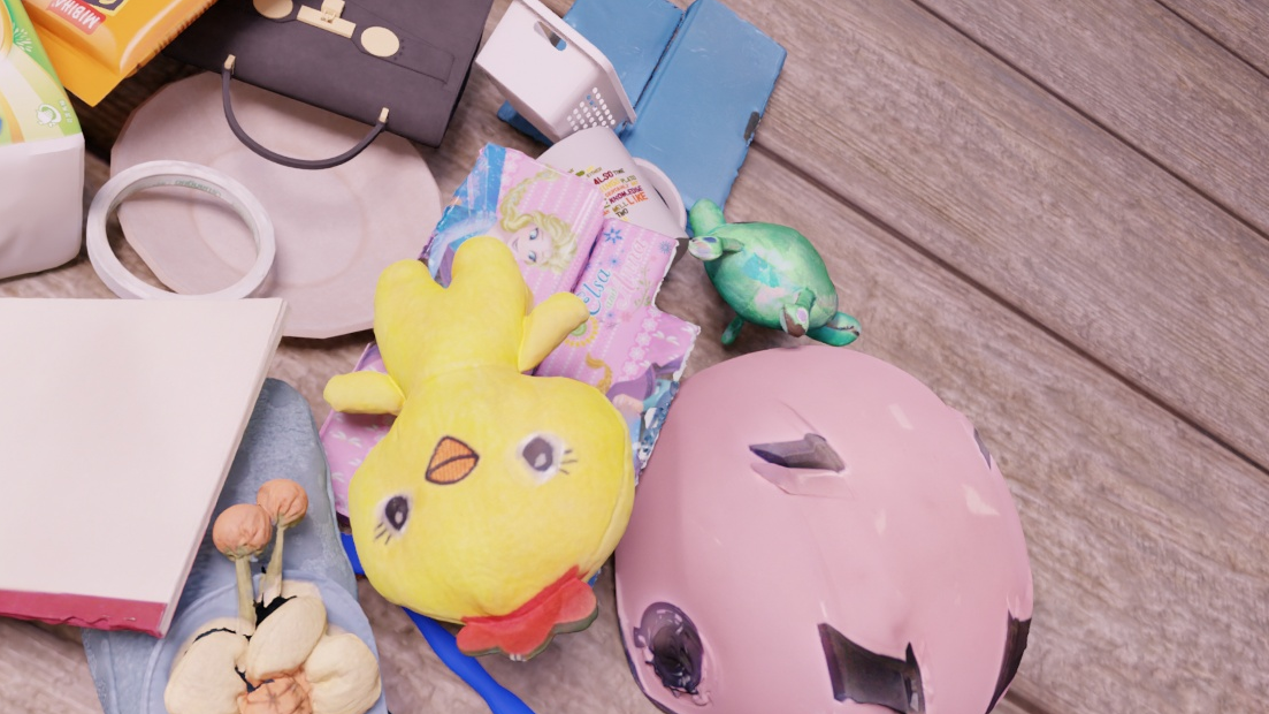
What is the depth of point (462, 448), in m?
0.439
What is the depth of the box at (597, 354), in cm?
56.4
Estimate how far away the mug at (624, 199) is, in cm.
67.9
